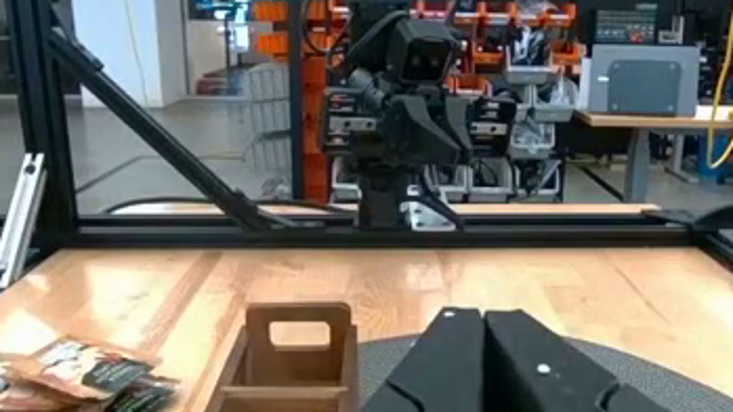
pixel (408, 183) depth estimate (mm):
759
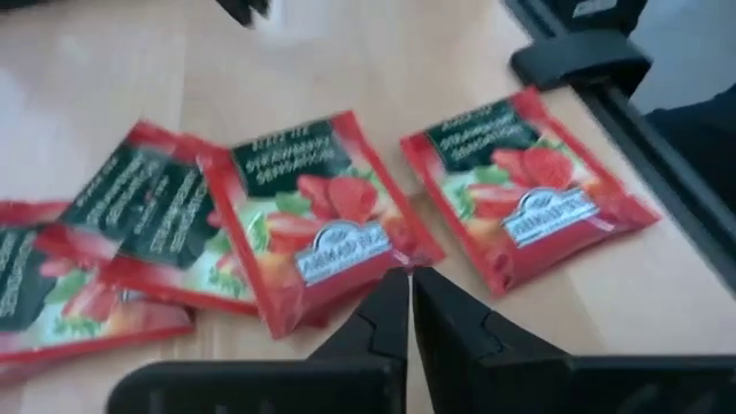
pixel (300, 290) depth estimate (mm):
121
